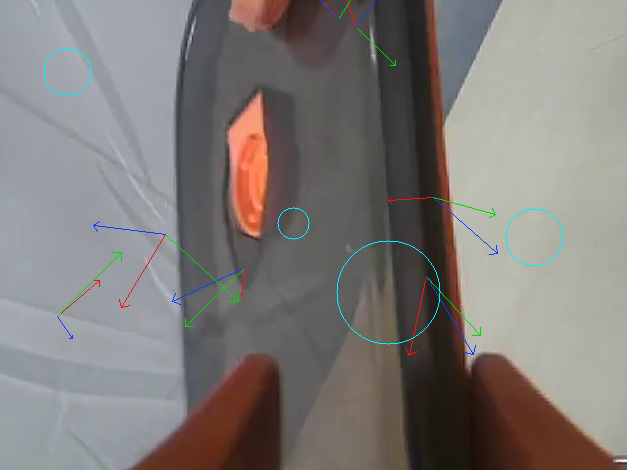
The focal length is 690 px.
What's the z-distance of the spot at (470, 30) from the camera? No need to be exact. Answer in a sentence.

That's 0.62 m.

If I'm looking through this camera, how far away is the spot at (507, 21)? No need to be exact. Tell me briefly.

0.62 m.

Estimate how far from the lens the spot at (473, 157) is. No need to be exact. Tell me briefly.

About 0.58 m.

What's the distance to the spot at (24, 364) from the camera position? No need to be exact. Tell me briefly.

Roughly 0.53 m.

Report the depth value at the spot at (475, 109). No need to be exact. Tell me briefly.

Around 0.61 m.

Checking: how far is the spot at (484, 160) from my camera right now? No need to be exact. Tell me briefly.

Estimated at 0.57 m.

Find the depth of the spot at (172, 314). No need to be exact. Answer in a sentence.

I'd estimate 0.58 m.

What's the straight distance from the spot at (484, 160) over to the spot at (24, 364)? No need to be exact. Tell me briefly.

Estimated: 0.39 m.

